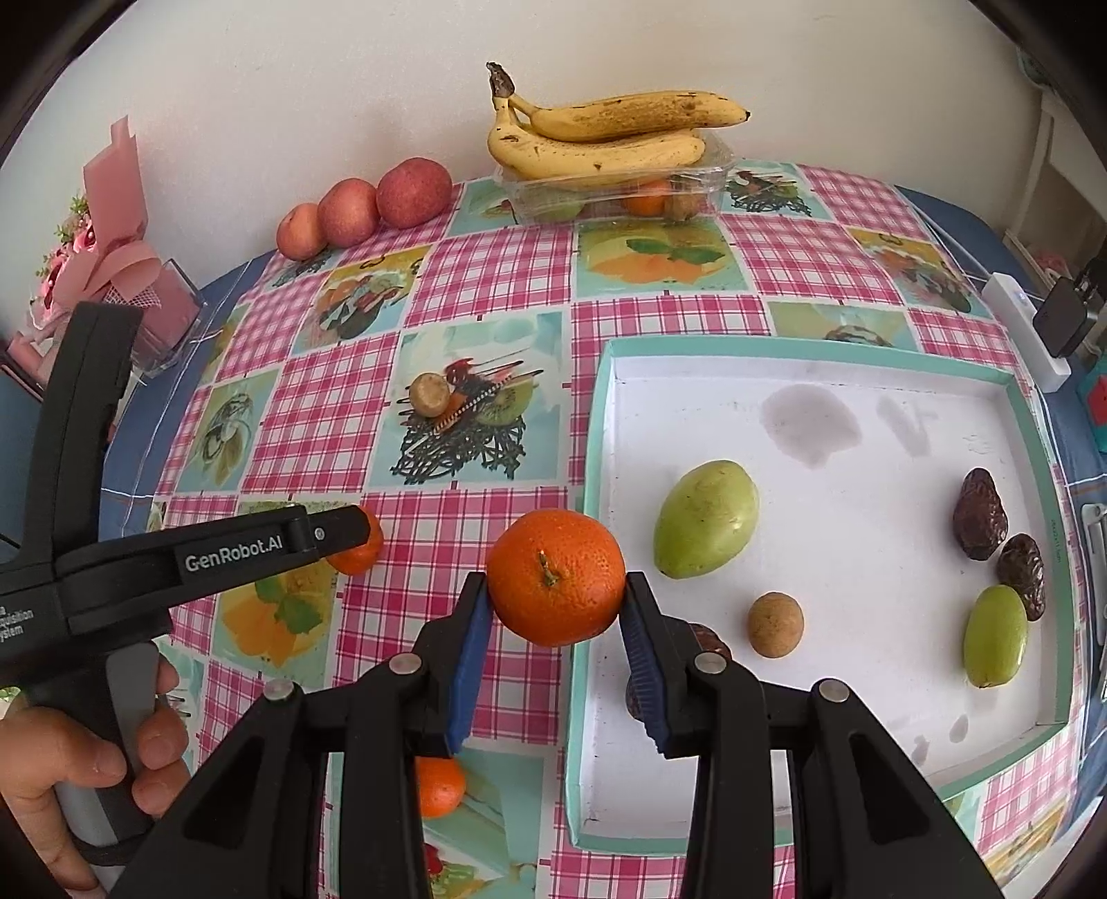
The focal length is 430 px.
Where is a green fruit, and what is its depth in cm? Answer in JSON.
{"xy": [709, 516], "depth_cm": 15.1}
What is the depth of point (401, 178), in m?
0.316
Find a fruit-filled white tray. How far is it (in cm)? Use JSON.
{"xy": [858, 445], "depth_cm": 18.4}
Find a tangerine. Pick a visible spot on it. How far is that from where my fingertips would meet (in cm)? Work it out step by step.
Where the fingertips would meet: at (555, 592), depth ≈ 12.9 cm
Tangerine: at (555, 566), depth ≈ 10.4 cm
Forward = object depth - fingertip depth = 10.4 - 12.9 = -2.5 cm
Right of the fingertips ≈ 0.0 cm
Down from the fingertips ≈ -1.4 cm
Straight-line distance = √(forward² + right² + down²) = √((-2.5)² + 0.0² + (-1.4)²) = 2.9 cm
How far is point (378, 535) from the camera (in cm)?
20.2
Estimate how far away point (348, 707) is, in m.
0.066
